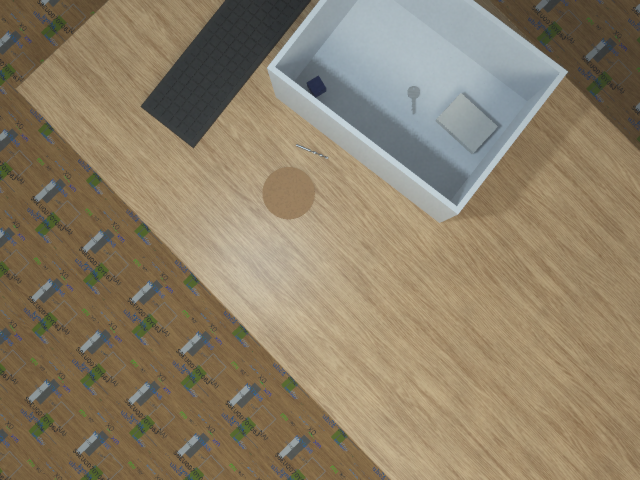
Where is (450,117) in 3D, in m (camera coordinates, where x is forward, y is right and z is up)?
(1.505, 0.249, 0.233)

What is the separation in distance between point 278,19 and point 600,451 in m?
1.030

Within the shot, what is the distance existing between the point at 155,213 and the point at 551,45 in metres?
1.510

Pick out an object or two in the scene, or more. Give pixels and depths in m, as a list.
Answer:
- box (466,123): 1.504 m
- block (316,86): 1.503 m

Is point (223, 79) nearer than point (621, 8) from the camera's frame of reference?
Yes

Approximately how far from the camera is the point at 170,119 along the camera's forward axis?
4.986ft

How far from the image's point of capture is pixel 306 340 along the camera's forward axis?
151.5 centimetres

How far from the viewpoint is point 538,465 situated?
1.499m

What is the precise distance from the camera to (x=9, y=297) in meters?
2.458

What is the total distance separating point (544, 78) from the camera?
1.374 metres

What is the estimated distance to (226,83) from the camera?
1.521m

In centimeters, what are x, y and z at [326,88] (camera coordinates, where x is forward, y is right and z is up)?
(153.2, 1.3, 29.4)

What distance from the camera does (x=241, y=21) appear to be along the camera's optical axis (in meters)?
1.526

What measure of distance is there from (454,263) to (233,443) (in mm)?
1202

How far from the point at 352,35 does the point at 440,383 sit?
2.273ft

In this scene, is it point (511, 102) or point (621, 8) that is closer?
point (511, 102)

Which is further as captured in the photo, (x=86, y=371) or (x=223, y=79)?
(x=86, y=371)

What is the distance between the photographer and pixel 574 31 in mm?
2470
